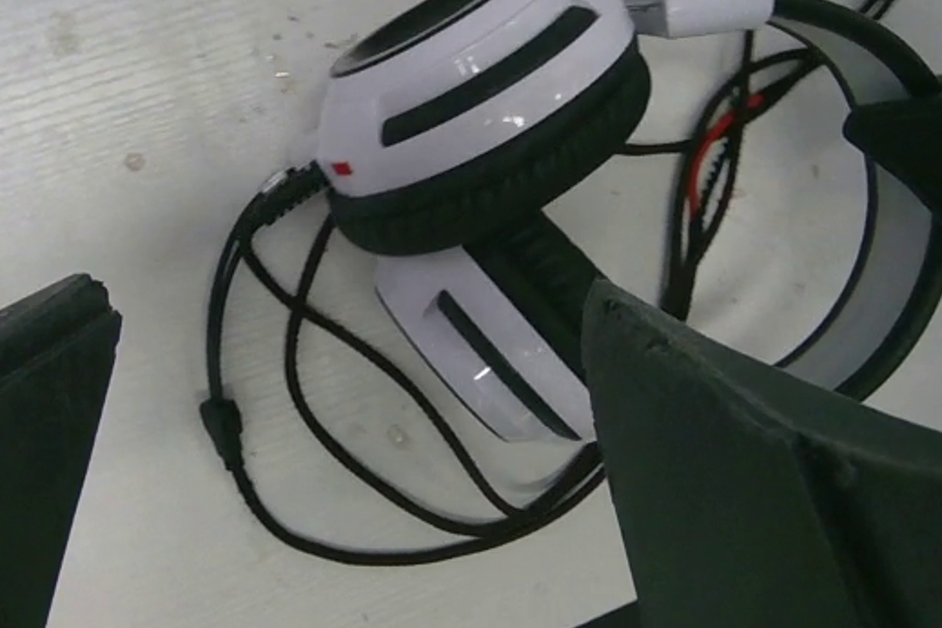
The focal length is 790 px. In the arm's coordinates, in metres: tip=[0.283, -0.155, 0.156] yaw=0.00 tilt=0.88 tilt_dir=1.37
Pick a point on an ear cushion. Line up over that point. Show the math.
Ear cushion: pixel (438, 213)
Where the gripper would land: (265, 236)
Error right in the picture ≈ 0.035 m
Error up in the picture ≈ 0.012 m
Picture right, in the arm's axes = (cos(yaw), sin(yaw)) = (cos(0.00), sin(0.00)) = (1.000, 0.000)
Picture up, in the arm's axes = (-sin(yaw), cos(yaw)) = (0.000, 1.000)
Move = error right · picture right + error up · picture up = 0.035 · (1.000, 0.000) + 0.012 · (0.000, 1.000) = (0.035, 0.012) m
Target = tip + move = (0.283, -0.155) + (0.035, 0.012) = (0.318, -0.143) m
Distance to move = √(0.035² + 0.012²) = 0.037 m
Lined up to begin with (within 0.02 m)? 0.037 ≥ 0.02, so no
